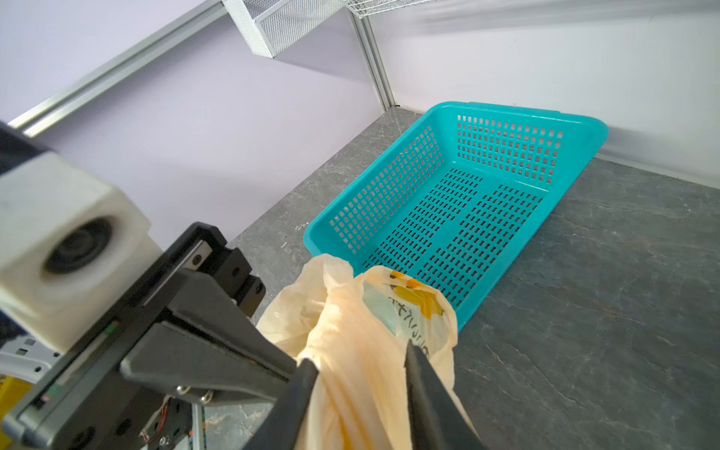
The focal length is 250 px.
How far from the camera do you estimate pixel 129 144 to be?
1.712 ft

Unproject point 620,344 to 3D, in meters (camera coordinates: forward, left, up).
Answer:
(0.257, -0.261, -0.122)

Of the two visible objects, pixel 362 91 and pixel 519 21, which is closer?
pixel 519 21

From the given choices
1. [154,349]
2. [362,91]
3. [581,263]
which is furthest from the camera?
[362,91]

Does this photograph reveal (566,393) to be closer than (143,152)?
Yes

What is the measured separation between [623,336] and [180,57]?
80.5cm

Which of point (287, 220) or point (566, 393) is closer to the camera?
point (566, 393)

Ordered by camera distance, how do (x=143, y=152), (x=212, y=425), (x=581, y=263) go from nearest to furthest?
(x=581, y=263), (x=212, y=425), (x=143, y=152)

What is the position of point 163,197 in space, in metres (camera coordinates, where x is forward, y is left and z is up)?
(0.588, 0.468, 0.041)

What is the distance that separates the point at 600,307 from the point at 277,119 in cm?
69.5

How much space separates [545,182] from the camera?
0.382 meters

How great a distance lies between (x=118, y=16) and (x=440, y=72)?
0.620m

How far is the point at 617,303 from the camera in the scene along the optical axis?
277mm

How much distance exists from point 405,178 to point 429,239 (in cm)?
11.6

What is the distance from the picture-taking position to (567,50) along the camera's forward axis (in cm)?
36.6

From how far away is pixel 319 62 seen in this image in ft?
2.153

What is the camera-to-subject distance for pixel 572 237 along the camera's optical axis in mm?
336

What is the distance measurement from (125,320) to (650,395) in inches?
15.75

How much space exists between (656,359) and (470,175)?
12.34 inches

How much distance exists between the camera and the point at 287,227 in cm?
61.1

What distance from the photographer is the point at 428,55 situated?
1.880 ft

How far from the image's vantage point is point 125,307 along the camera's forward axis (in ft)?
0.389

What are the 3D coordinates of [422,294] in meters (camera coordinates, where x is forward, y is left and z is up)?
(0.170, -0.039, -0.049)
